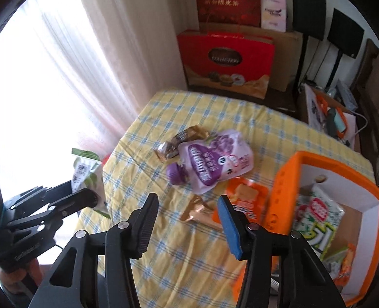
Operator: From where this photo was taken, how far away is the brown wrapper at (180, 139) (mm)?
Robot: 227mm
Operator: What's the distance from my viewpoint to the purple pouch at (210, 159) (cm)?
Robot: 20.7cm
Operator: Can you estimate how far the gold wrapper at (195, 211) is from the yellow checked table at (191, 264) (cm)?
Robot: 7.5cm
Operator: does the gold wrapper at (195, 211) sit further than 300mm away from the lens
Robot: no
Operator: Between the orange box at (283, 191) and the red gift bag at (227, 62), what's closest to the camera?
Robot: the orange box
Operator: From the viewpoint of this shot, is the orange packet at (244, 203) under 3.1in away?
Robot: no
